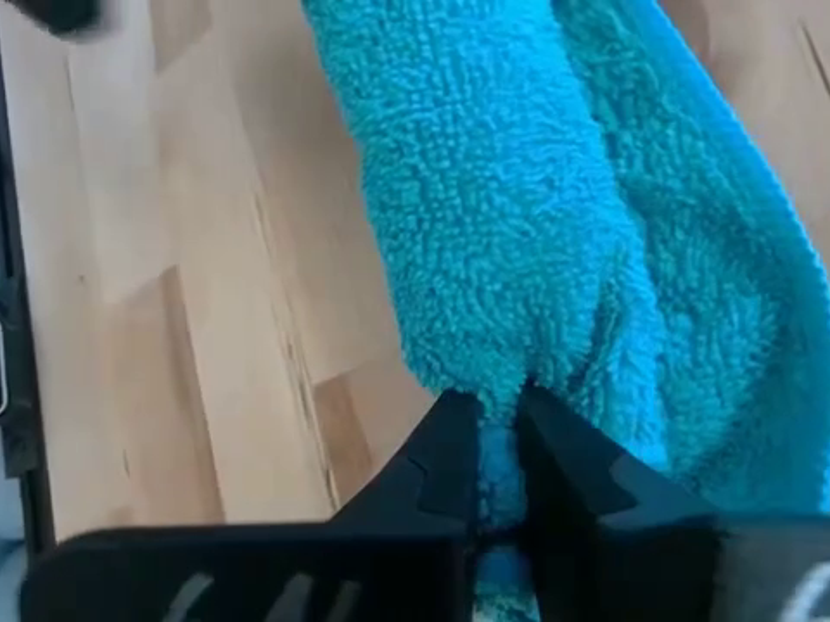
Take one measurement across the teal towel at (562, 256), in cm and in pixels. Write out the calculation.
Real size: about 7.2 cm
Edges: (392, 306), (786, 192)
Apparent size = sqrt((786 - 392)^2 + (306 - 192)^2) = 410 px
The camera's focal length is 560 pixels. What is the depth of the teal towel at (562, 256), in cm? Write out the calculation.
Distance = focal length * real size / apparent size = 560 * 7.2 / 410 = 9.8 cm
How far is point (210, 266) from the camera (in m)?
0.160
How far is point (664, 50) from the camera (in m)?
0.103
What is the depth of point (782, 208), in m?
0.094
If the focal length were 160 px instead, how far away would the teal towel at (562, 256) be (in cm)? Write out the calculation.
Distance = focal length * real size / apparent size = 160 * 7.2 / 410 = 2.8 cm
